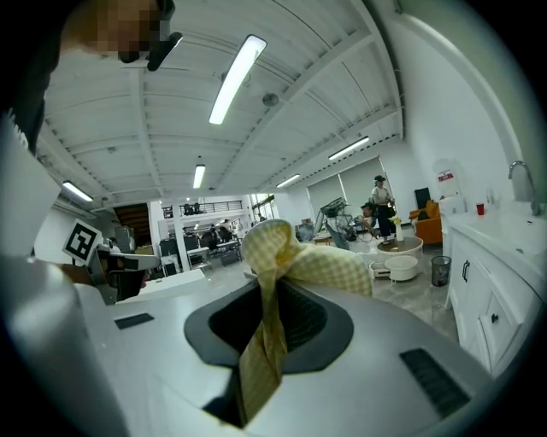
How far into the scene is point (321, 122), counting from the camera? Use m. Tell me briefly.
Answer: Point (321, 122) is at a depth of 2.30 m.
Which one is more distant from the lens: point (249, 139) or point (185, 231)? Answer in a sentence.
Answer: Between point (249, 139) and point (185, 231), the more distant from the lens is point (185, 231).
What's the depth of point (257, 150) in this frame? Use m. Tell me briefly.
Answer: The image puts point (257, 150) at a depth of 2.97 m.
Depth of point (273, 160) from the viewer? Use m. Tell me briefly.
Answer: Point (273, 160) lies at roughly 3.65 m from the camera.
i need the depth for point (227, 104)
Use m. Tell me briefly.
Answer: The image puts point (227, 104) at a depth of 1.23 m.
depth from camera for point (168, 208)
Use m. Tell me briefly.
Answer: Point (168, 208) sits 4.78 m from the camera.
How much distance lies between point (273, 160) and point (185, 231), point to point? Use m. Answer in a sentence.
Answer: Point (185, 231) lies at a distance from point (273, 160) of about 4.25 m.
